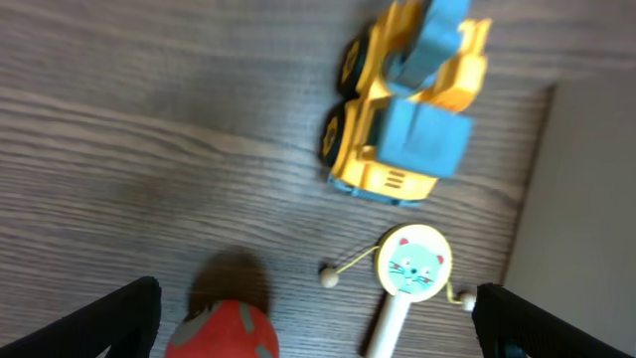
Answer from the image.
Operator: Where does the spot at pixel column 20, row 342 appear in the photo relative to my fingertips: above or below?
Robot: below
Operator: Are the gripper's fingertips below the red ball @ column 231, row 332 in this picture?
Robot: nope
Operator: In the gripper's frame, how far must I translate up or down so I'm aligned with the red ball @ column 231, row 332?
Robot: 6.2 centimetres down
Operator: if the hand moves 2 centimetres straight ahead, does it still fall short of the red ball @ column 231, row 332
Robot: yep
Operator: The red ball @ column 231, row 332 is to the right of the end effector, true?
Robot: nope
